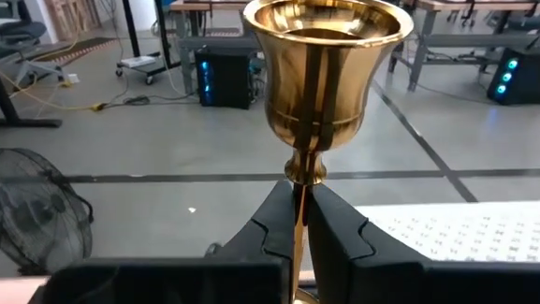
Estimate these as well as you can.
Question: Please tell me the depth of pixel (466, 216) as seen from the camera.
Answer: 26.2 centimeters

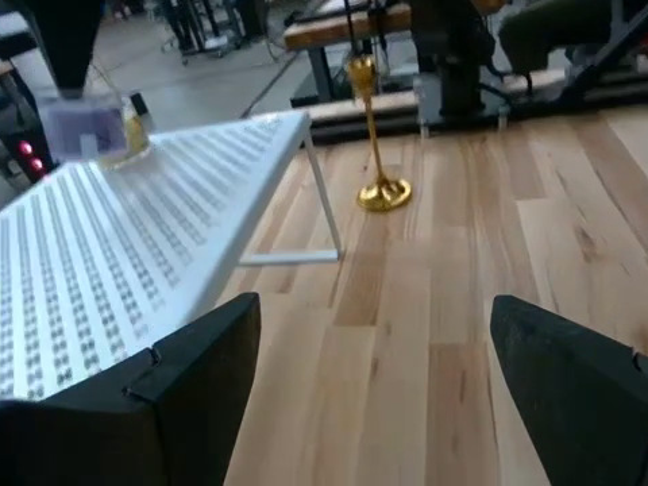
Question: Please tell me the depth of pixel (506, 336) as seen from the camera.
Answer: 9.8 centimeters

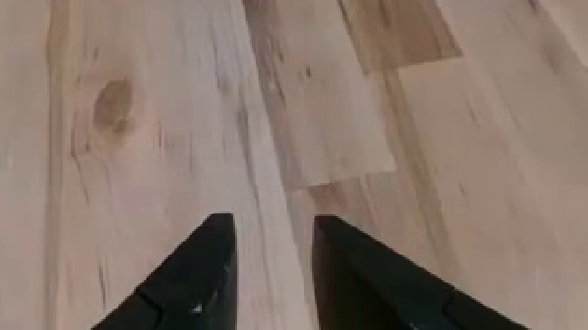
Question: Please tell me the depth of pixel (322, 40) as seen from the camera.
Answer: 28.1 centimeters

